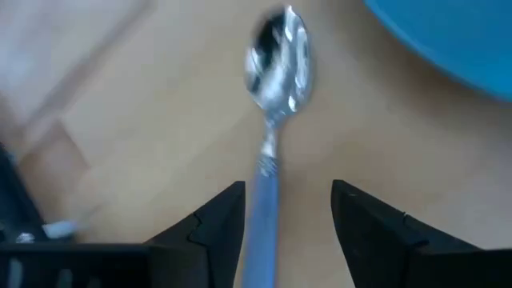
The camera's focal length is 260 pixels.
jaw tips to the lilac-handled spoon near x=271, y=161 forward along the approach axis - 3 centimetres
